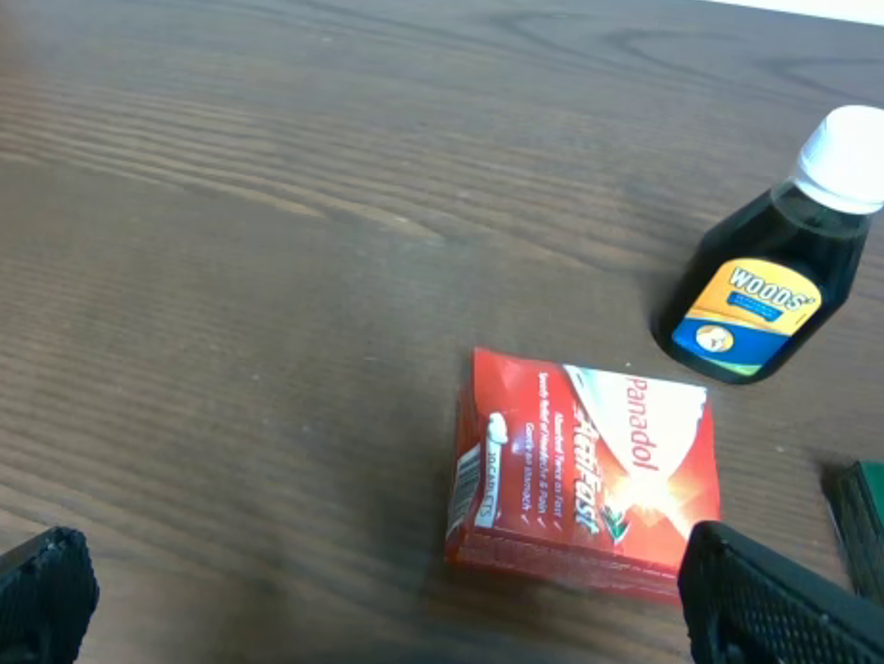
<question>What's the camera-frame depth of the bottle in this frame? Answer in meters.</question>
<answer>Looks like 0.221 m.</answer>
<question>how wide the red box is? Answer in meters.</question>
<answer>0.083 m</answer>
